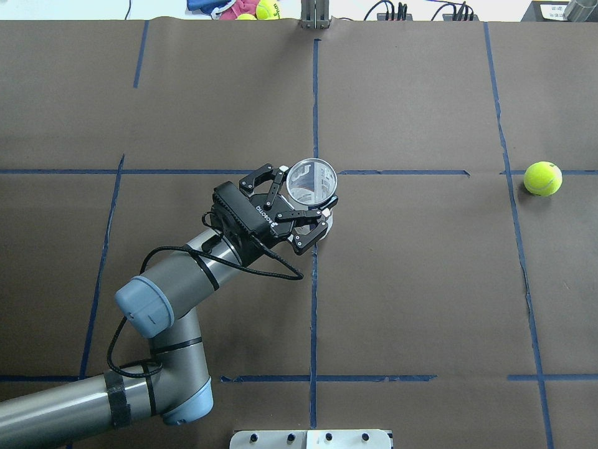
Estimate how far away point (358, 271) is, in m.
0.825
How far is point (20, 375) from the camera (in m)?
0.750
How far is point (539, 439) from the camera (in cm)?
72.5
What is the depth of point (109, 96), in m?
0.963
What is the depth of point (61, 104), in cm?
94.4
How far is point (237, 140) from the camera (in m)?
0.925
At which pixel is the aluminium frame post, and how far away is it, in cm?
(314, 13), 99.0 cm
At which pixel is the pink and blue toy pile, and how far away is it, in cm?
(218, 10), 116.4 cm
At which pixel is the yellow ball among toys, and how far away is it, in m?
(266, 10), 1.116 m
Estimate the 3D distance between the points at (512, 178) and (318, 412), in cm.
59.3
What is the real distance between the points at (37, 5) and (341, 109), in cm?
92.1
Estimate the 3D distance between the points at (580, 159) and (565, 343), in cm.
38.7
